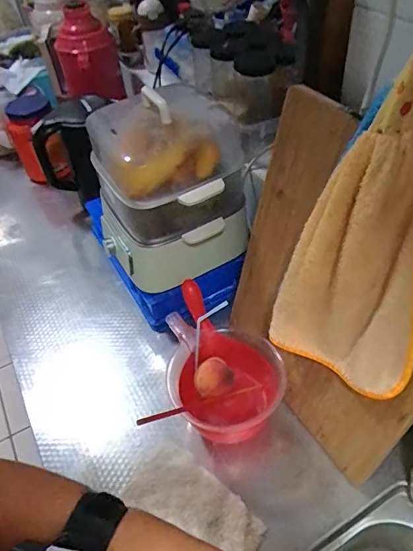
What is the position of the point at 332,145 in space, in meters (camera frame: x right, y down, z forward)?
(0.145, -0.149, 0.497)

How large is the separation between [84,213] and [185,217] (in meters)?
0.50

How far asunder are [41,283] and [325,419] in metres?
0.66

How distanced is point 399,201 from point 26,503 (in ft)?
1.37

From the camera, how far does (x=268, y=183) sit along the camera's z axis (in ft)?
1.99

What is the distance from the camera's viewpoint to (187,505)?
61.1cm

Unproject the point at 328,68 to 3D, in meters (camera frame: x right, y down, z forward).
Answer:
(0.148, -0.249, 0.523)

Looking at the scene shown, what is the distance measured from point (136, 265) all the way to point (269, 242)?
240 mm

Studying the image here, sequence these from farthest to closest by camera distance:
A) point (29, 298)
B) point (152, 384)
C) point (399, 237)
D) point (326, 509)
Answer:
1. point (29, 298)
2. point (152, 384)
3. point (326, 509)
4. point (399, 237)

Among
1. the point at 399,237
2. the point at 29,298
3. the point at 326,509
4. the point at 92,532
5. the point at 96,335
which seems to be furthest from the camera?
the point at 29,298

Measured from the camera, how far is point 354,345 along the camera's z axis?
531mm

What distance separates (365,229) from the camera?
1.428 feet

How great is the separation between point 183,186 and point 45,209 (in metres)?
0.63

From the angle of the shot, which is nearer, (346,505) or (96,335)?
(346,505)

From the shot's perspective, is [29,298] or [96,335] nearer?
[96,335]

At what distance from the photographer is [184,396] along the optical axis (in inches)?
26.67

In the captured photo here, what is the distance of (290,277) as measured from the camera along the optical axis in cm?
54.0

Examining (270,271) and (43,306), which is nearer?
(270,271)

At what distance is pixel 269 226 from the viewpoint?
620 mm

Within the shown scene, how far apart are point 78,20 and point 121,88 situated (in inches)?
7.26

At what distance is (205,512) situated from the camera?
0.60 meters

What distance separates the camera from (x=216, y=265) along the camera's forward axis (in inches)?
31.27

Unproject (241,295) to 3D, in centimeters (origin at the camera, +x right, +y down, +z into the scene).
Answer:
(5.9, 3.4, 72.2)
